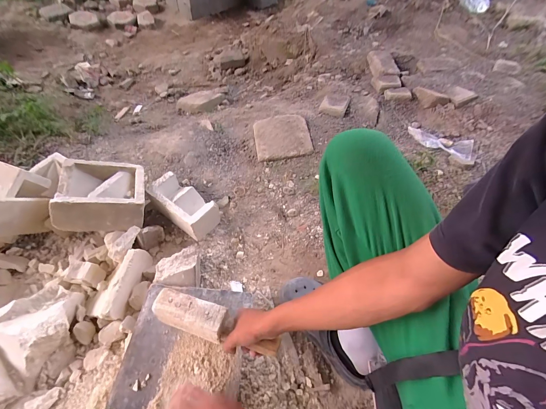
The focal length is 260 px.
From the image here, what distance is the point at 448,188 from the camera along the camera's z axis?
2.813 feet

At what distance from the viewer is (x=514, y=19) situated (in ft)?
4.994

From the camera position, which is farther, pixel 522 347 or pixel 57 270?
pixel 57 270

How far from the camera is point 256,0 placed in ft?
7.120

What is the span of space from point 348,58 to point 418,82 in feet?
1.361

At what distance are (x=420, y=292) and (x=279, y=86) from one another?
4.780 ft

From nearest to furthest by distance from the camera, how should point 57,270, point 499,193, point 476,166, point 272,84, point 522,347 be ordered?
1. point 522,347
2. point 499,193
3. point 57,270
4. point 476,166
5. point 272,84

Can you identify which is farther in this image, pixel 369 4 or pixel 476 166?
pixel 369 4

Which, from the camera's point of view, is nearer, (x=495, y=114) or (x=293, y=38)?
(x=495, y=114)

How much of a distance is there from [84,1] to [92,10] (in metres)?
0.070

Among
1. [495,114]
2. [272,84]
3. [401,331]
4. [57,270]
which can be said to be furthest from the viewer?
[272,84]

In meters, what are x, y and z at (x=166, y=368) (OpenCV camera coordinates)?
(-0.215, 0.330, 0.526)

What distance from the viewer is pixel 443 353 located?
321mm

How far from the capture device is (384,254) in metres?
0.375

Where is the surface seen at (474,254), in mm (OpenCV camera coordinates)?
(204, 51, 266)

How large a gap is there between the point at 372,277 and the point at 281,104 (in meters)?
0.988

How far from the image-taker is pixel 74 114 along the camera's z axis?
1381mm

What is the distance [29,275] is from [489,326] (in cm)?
98.9

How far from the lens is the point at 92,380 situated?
54.9cm

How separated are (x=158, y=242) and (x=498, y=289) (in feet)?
2.448

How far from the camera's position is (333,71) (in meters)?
1.345

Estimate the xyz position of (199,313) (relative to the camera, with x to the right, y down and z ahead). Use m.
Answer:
(-0.138, 0.204, 0.488)

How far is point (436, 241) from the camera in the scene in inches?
11.63
